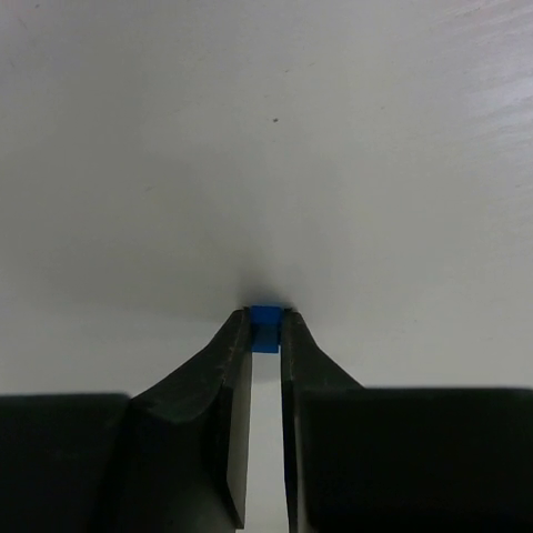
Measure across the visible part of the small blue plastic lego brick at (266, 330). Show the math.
Actual size ≈ 1.7 cm
Opposite edges: (266, 305), (266, 352)
Size in the image = 352 - 305 = 47 px
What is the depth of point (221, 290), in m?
0.141
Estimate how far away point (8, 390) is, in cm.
18.9
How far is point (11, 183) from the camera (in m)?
0.120
